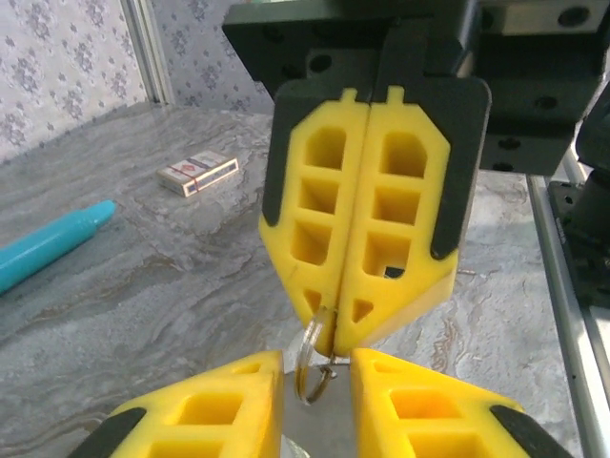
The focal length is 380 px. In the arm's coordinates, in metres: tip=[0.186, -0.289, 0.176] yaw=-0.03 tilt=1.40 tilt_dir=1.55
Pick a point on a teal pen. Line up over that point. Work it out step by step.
Teal pen: at (39, 248)
Going straight down, the gripper lands at: (314, 370)
Offset right in the picture ≈ -0.264 m
Offset up in the picture ≈ 0.217 m
Picture right, in the arm's axes = (cos(yaw), sin(yaw)) = (cos(-0.03), sin(-0.03)) = (1.000, -0.030)
Picture up, in the arm's axes = (-sin(yaw), cos(yaw)) = (0.030, 1.000)
Move = offset right · picture right + offset up · picture up = -0.264 · (1.000, -0.030) + 0.217 · (0.030, 1.000) = (-0.257, 0.225) m
Goal = tip + move = (0.186, -0.289) + (-0.257, 0.225) = (-0.071, -0.064) m
Length of the move = √((-0.257)² + 0.225²) = 0.342 m
Lined up before moving (within 0.02 m)? 0.342 ≥ 0.02, so no
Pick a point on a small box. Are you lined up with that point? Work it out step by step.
Small box: at (193, 174)
Going straight down, the gripper lands at: (314, 370)
Offset right in the picture ≈ -0.154 m
Offset up in the picture ≈ 0.365 m
Picture right, in the arm's axes = (cos(yaw), sin(yaw)) = (cos(-0.03), sin(-0.03)) = (1.000, -0.030)
Picture up, in the arm's axes = (-sin(yaw), cos(yaw)) = (0.030, 1.000)
Move = offset right · picture right + offset up · picture up = -0.154 · (1.000, -0.030) + 0.365 · (0.030, 1.000) = (-0.143, 0.370) m
Goal = tip + move = (0.186, -0.289) + (-0.143, 0.370) = (0.043, 0.081) m
Length of the move = √((-0.143)² + 0.370²) = 0.397 m
Lined up (within 0.02 m)? 0.397 ≥ 0.02, so no
